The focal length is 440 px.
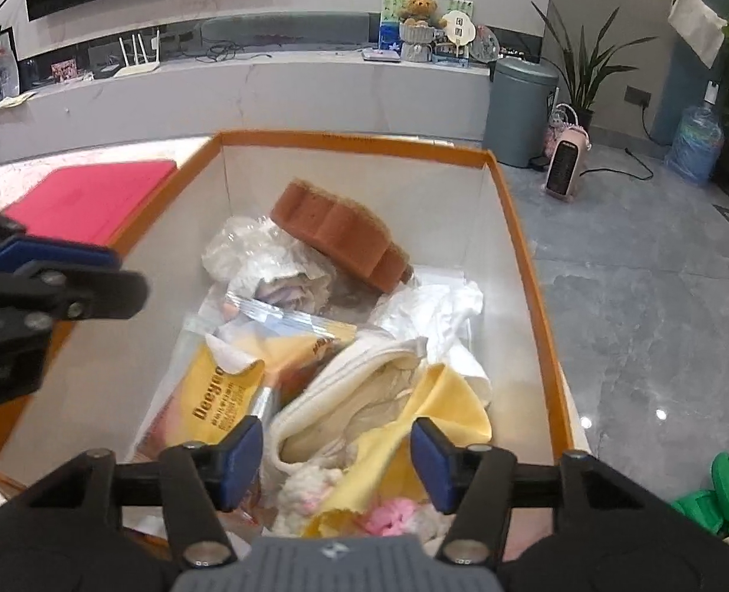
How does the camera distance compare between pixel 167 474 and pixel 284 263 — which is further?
pixel 284 263

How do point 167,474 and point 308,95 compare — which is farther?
point 308,95

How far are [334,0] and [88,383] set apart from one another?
6.007 feet

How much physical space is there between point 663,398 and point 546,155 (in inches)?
43.38

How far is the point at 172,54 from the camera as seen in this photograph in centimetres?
158.0

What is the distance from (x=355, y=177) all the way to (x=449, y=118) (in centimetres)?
148.8

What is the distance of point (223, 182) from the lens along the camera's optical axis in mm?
323

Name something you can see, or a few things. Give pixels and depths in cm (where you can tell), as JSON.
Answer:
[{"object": "red mat", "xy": [92, 201], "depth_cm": 22.6}, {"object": "orange-rimmed white box", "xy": [522, 256], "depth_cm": 20.9}, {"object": "brown sponge", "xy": [338, 233], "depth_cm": 23.9}, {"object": "yellow cloth", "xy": [439, 413]}, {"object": "yellow packet", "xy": [221, 389], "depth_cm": 20.5}]

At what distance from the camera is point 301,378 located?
0.219 m

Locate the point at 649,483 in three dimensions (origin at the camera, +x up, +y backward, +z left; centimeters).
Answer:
(-32.2, -61.5, -51.4)

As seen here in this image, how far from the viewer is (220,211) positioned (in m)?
0.326

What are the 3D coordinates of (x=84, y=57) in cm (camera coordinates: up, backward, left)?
(115.1, -154.6, 128.4)

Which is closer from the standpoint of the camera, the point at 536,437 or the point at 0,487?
the point at 0,487

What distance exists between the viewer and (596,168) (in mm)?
1641

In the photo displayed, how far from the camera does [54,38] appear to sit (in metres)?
1.430

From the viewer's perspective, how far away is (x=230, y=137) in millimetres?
307

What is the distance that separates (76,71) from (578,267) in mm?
2223

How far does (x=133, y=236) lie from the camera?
0.696 feet
